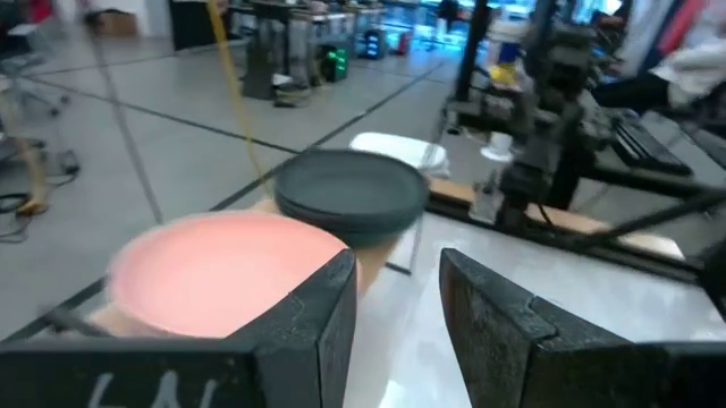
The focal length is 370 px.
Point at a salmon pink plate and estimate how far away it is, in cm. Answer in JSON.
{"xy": [221, 272], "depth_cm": 36.8}
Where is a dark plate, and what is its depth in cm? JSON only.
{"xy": [352, 195], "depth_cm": 48.0}
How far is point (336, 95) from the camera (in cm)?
423.9
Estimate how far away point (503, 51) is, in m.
1.129
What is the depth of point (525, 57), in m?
1.010
